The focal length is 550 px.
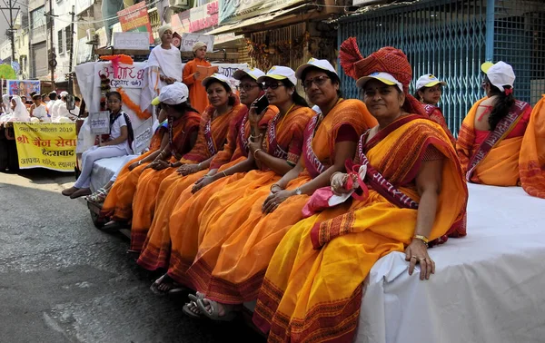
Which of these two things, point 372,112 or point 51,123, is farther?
point 51,123

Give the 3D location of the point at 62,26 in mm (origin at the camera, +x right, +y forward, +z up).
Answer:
(-12838, 33844, 8845)

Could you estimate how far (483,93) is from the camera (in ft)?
25.4

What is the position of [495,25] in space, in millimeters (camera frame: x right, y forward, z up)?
(3006, 7473, 1965)

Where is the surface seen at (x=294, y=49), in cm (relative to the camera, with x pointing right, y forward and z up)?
(45, 1132, 249)

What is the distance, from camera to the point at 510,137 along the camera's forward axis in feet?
15.7

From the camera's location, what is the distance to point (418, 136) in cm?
271

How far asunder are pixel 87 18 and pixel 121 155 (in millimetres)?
25476

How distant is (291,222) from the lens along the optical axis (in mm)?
3137

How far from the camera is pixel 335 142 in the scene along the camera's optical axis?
3453 millimetres

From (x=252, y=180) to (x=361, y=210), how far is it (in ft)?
5.33

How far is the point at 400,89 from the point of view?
285 centimetres

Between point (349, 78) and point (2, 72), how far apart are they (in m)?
25.7

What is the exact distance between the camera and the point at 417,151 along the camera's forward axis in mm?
2695

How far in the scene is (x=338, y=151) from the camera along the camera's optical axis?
3.43 m

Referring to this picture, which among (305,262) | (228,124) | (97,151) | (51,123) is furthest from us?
(51,123)

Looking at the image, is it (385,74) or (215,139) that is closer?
(385,74)

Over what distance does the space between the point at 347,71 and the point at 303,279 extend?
1.24 metres

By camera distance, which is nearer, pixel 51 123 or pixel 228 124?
pixel 228 124

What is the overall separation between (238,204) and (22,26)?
47.7 m

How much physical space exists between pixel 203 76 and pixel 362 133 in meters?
5.49

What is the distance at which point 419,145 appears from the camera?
2695mm

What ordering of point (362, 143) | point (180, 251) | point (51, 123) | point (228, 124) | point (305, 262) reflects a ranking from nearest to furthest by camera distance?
point (305, 262), point (362, 143), point (180, 251), point (228, 124), point (51, 123)
